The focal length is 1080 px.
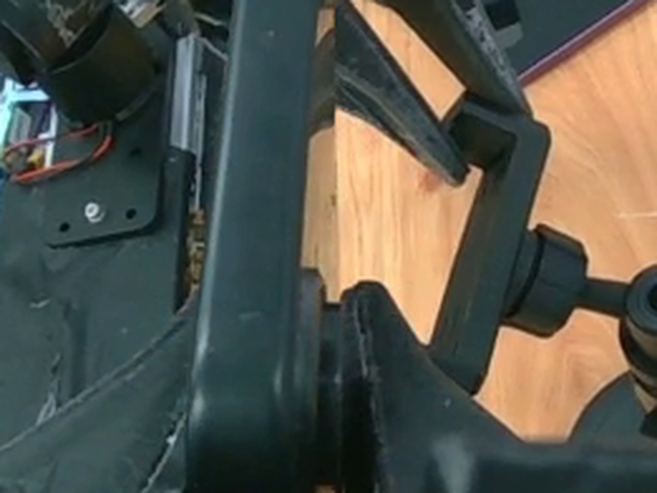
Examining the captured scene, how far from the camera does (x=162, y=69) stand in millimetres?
616

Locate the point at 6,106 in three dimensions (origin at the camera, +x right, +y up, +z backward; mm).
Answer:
(-197, 86, -661)

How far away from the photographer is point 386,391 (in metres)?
0.099

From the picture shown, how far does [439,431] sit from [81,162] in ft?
1.787

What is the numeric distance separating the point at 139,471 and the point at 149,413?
1.2 centimetres

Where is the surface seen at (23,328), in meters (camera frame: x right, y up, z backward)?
(-0.160, -0.042, -0.576)

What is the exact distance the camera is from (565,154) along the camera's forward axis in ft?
1.710

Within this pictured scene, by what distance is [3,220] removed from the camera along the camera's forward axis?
616 millimetres

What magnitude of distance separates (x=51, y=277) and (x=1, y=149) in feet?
0.345

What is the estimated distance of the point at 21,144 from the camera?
63.8 centimetres

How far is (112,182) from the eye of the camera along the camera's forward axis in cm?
59.5

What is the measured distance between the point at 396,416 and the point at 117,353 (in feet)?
1.553

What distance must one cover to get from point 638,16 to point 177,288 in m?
0.274

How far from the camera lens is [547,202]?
1.679ft

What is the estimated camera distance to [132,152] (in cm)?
60.1

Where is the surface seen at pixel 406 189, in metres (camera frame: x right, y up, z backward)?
(0.039, 0.029, -0.540)

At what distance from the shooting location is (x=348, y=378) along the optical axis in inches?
4.05

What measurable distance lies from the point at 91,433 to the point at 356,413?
2.2 centimetres
